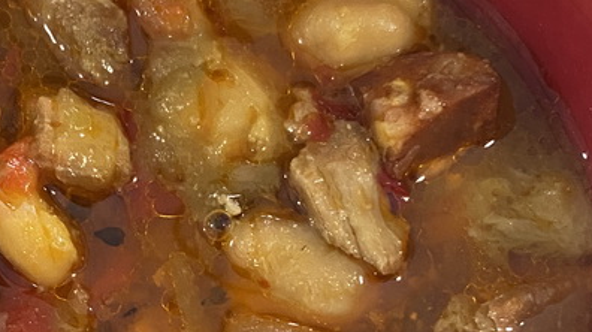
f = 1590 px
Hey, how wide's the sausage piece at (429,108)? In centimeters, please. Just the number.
1.7
